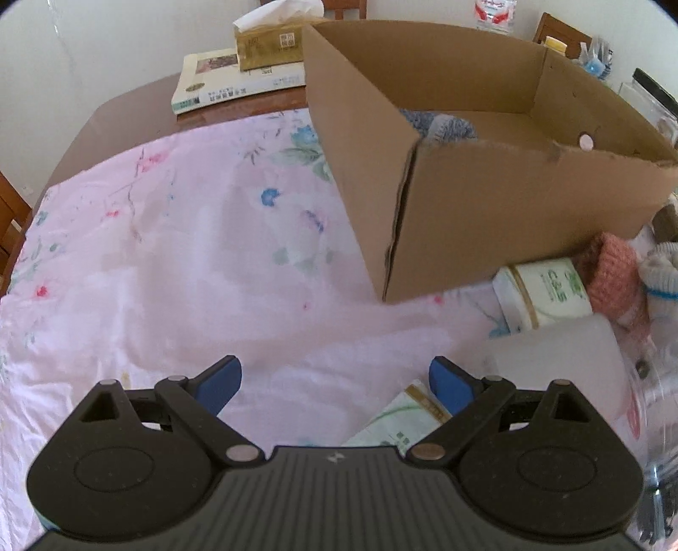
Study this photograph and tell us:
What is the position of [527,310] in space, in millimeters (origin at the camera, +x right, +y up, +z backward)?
(107, -14, -153)

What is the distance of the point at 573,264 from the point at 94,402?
0.912 ft

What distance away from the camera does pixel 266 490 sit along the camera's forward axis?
0.157ft

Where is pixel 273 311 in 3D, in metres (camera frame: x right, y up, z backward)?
(-0.035, -0.015, -0.176)

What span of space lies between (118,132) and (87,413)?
416mm

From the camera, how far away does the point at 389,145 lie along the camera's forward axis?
10.7 centimetres

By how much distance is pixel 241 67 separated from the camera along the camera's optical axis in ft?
1.059

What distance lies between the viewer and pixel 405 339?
0.167 meters

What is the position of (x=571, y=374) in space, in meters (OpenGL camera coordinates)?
(0.109, -0.041, -0.112)

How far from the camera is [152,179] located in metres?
0.240

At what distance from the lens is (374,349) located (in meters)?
0.164

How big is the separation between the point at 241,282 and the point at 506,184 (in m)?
0.153

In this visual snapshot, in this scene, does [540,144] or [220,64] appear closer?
[540,144]

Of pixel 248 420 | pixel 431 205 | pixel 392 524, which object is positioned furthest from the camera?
pixel 248 420

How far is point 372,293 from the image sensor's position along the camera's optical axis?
18.3 centimetres

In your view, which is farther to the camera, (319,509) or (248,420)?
(248,420)

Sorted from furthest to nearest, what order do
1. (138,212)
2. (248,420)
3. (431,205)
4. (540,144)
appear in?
(540,144), (138,212), (248,420), (431,205)

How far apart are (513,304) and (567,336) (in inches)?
1.67

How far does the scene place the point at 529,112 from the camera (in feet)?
1.006

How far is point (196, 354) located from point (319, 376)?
70 millimetres

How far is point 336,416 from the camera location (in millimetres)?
146

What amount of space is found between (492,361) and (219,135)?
11.74 inches

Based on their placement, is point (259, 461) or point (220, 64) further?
point (220, 64)
